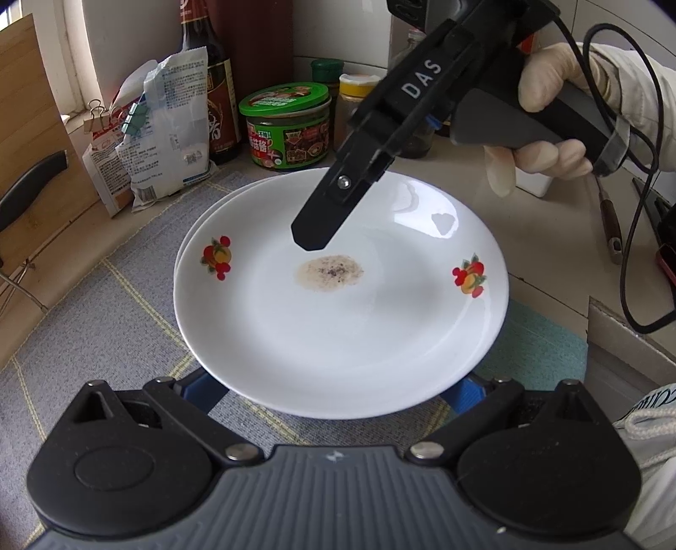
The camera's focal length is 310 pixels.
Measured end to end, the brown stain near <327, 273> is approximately 1.5 in.
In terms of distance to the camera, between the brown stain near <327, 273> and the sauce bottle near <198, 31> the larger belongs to the sauce bottle.
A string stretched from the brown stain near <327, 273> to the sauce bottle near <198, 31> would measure 11.9 in.
